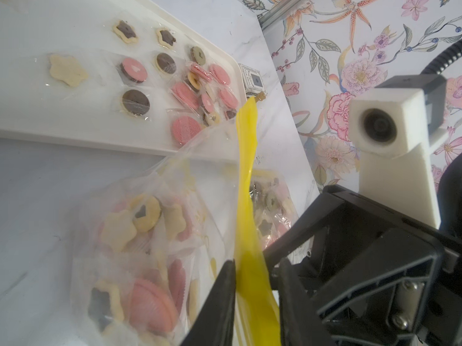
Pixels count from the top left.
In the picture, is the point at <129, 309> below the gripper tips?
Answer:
Yes.
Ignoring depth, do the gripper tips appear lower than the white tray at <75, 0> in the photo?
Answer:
Yes.
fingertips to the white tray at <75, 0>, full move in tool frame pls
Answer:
21.2 cm to the left, then 12.3 cm up, then 23.0 cm forward.
